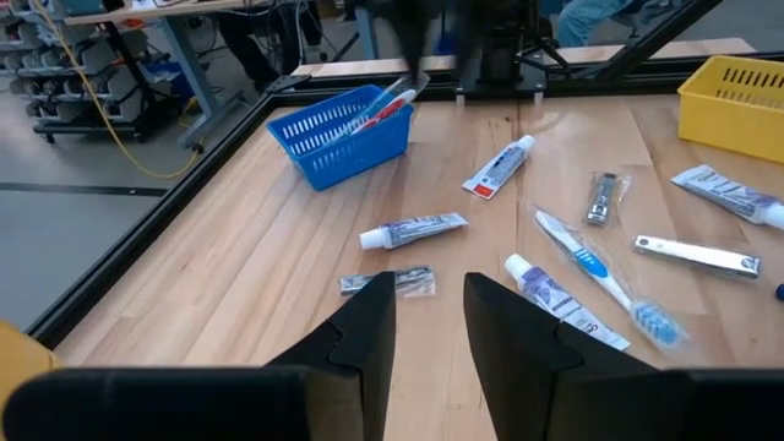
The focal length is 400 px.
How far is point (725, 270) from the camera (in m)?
0.30
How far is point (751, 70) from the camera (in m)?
0.44
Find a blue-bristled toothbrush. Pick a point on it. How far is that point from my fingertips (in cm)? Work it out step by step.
Where the fingertips would meet: at (432, 293), depth ≈ 11.0 cm
Blue-bristled toothbrush: at (657, 325), depth ≈ 27.2 cm
Forward = object depth - fingertip depth = 27.2 - 11.0 = 16.2 cm
Right of the fingertips ≈ 17.1 cm
Down from the fingertips ≈ 5.1 cm
Total distance = sqrt(forward^2 + right^2 + down^2) = sqrt(16.2^2 + 17.1^2 + 5.1^2) = 24.1 cm
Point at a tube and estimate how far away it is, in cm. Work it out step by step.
Pixel: (393, 234)
Opposite edges: (362, 244), (457, 214)
Apparent size = sqrt((457 - 362)^2 + (244 - 214)^2) = 100 px
Real size ≈ 9.7 cm
Distance from the camera = focal length * real size / apparent size = 400 * 9.7 / 100 = 38.8 cm
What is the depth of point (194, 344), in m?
0.33
